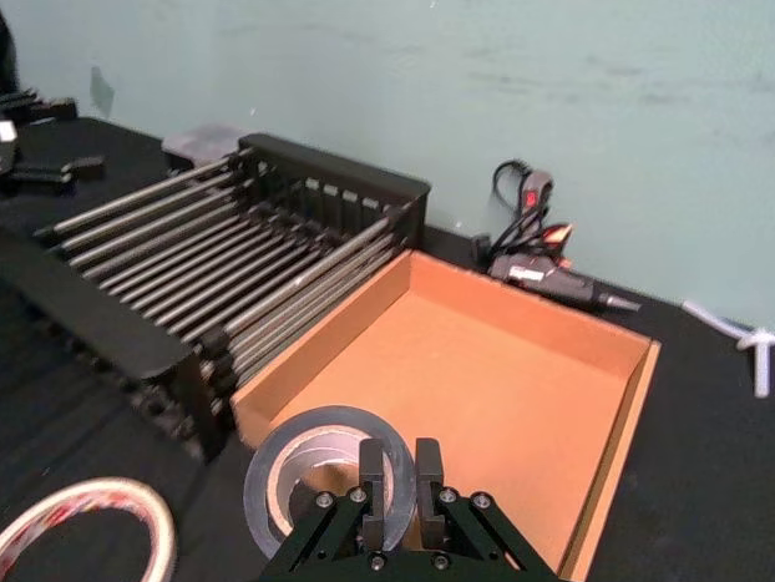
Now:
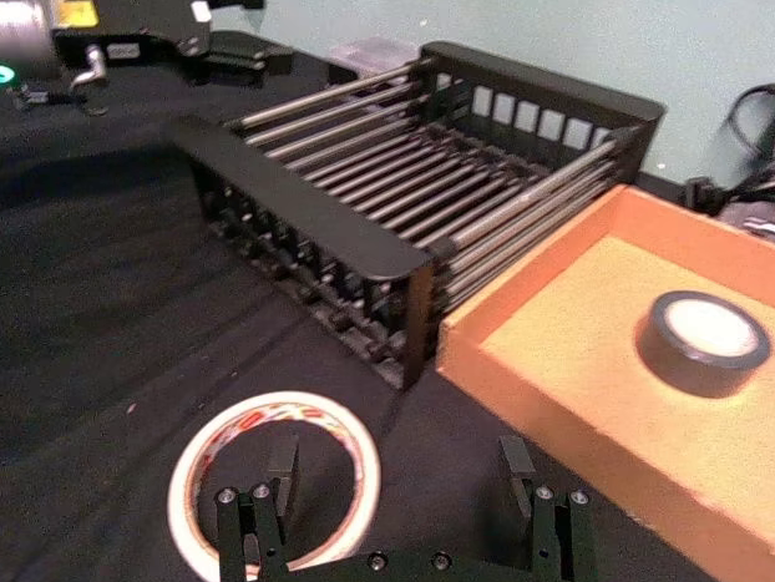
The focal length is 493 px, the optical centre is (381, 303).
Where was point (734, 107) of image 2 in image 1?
[495, 178]
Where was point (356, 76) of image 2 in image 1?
[192, 164]
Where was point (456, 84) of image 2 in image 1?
[272, 170]
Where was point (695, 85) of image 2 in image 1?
[467, 160]
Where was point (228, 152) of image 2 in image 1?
[28, 264]
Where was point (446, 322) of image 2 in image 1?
[233, 399]
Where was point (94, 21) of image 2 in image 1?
out of view
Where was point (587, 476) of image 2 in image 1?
hidden
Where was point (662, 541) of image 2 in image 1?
hidden
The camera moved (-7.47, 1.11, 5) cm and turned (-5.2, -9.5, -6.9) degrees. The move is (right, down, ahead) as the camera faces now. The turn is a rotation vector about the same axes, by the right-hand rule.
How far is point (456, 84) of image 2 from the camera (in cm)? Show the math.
In image 1: (272, 170)
Lens distortion: small
Corrected for the turn = (272, 170) rotated by (5.2, 9.5, 6.9) degrees = (373, 116)
Disparity in x = 373 - 456 = -83 px
Pixels from centre = 373 - 381 = -8 px
Depth = (focal length * move right - pixels from centre * move ahead) / disparity = (493 * (-7.47) - (-8) * 5) / (-83) = (-3682.71 - (-40)) / (-83) = -3642.71 / (-83) = 43.9 cm
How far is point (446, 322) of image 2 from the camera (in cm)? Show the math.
In image 1: (233, 399)
Lens distortion: small
Corrected for the turn = (233, 399) rotated by (5.2, 9.5, 6.9) degrees = (312, 338)
Disparity in x = 312 - 446 = -134 px
Pixels from centre = 312 - 381 = -69 px
Depth = (focal length * move right - pixels from centre * move ahead) / disparity = (493 * (-7.47) - (-69) * 5) / (-134) = (-3682.71 - (-345)) / (-134) = -3337.71 / (-134) = 24.9 cm
